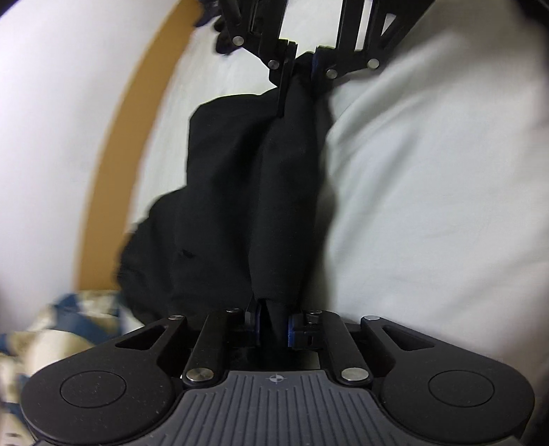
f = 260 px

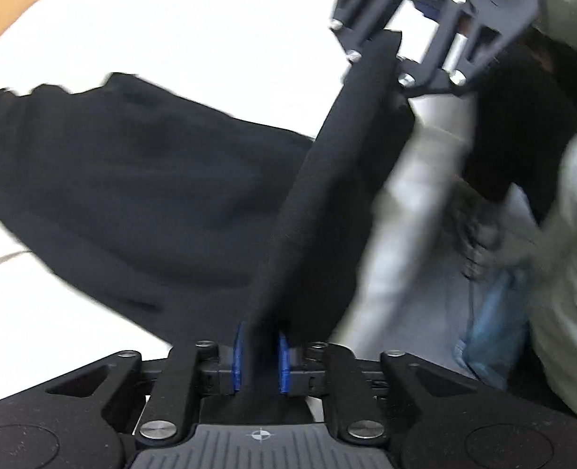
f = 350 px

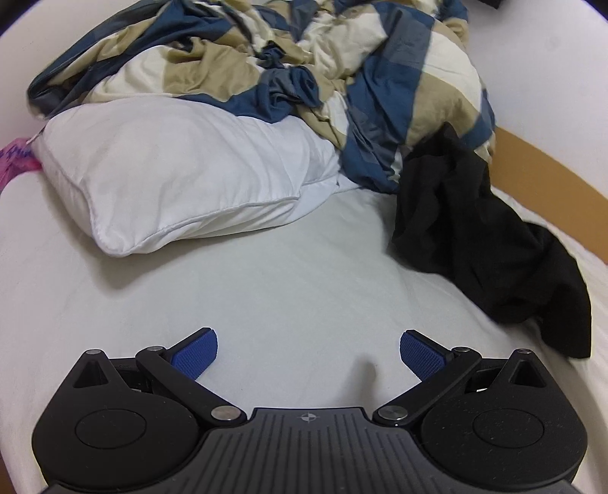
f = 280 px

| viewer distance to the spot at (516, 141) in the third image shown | 69.5 cm |
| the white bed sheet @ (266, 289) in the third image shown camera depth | 19.6 cm |
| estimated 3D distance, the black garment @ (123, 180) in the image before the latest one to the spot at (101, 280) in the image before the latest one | 11.3 cm |
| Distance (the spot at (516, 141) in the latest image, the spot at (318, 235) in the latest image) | 90.7 cm |
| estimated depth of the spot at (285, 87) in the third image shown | 27.5 cm |
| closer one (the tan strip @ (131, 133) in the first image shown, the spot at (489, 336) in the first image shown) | The spot at (489, 336) in the first image shown |
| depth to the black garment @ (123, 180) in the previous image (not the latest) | 35.1 cm |
